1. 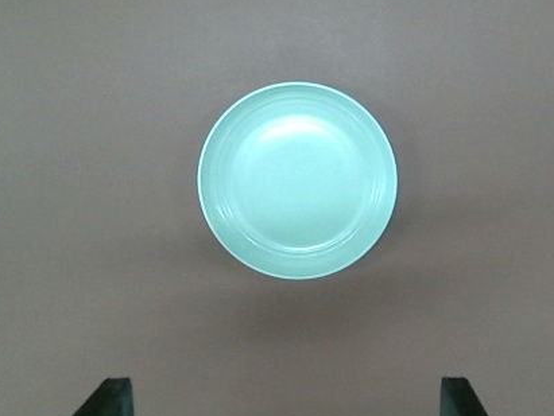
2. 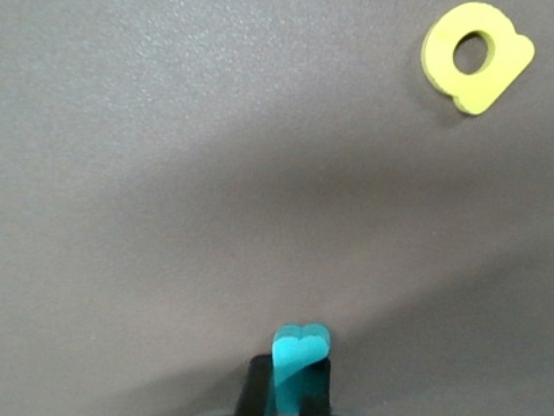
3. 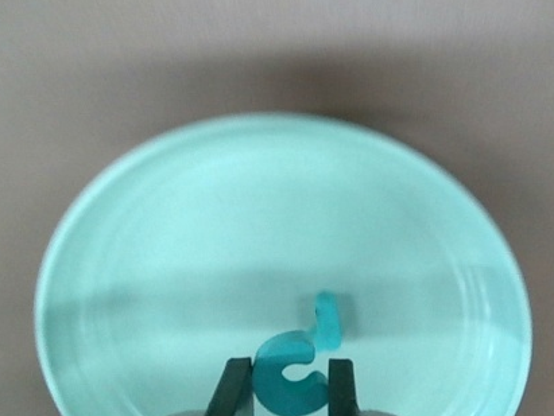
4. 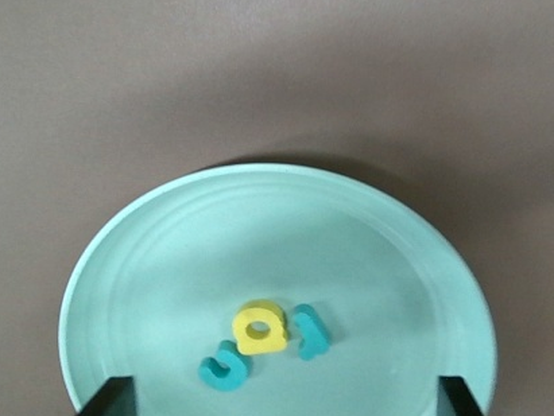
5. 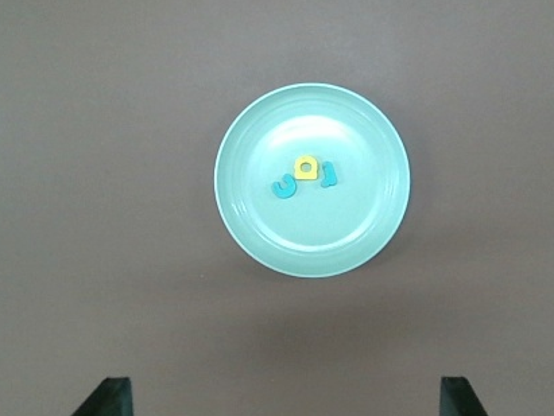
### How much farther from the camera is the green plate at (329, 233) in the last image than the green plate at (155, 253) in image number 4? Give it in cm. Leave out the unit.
31.0

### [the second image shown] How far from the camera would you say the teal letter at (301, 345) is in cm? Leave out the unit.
15.1

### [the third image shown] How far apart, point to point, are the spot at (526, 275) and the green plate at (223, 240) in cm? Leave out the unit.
12.8

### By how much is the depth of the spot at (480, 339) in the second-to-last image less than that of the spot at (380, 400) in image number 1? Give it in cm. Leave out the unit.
35.1

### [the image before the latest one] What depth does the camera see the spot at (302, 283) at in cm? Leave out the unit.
23.9

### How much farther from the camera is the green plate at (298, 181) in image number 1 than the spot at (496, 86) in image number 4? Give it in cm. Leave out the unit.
32.6

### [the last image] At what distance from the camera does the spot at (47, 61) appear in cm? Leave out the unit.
56.0

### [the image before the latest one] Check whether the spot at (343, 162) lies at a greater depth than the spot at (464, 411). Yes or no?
Yes

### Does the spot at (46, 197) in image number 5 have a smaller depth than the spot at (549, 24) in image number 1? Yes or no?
No

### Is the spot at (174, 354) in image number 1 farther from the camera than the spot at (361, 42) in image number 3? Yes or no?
Yes

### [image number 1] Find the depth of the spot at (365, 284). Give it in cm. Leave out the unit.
55.6

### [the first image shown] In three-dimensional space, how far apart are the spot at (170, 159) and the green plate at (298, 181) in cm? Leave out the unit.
13.4

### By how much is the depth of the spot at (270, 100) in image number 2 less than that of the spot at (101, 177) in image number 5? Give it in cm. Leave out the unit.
42.5

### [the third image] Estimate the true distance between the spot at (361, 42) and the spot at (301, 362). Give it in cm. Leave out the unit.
11.4

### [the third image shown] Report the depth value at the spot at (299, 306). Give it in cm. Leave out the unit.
21.9

